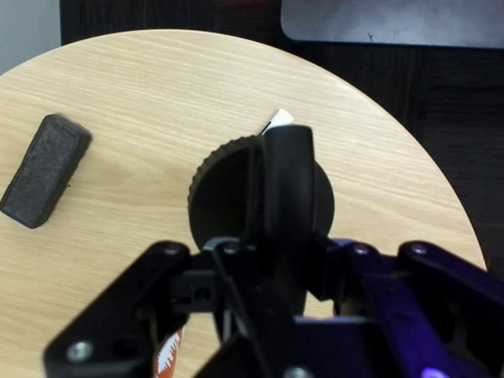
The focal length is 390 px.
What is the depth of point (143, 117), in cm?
43.0
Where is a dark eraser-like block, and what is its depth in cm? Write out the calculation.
Location: (45, 170)
Opposite edges: (18, 222), (72, 121)
Size in pixels = √((72 - 18)² + (222 - 121)²) = 115 px
Actual size ≈ 12.9 cm
Depth = focal length × actual size / size in pixels = 390 × 12.9 / 115 = 43.7 cm
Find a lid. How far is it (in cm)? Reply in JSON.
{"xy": [220, 195], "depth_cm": 18.7}
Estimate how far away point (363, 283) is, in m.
0.101
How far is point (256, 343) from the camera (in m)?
0.080
